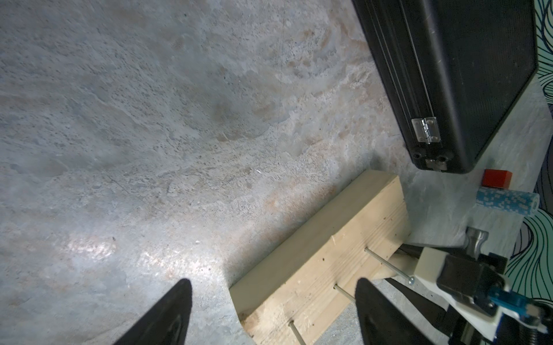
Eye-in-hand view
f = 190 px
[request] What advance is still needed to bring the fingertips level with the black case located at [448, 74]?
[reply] The along-axis distance from the fingertips to the black case located at [448, 74] works out to 5.7 in.
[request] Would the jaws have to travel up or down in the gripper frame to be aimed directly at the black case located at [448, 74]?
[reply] In the gripper's frame, pointing straight at the black case located at [448, 74] requires the gripper to move up.
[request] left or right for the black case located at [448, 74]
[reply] In this image, the black case located at [448, 74] sits on the gripper's right.
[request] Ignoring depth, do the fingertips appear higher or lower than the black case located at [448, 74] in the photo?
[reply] The fingertips are lower in the photo.
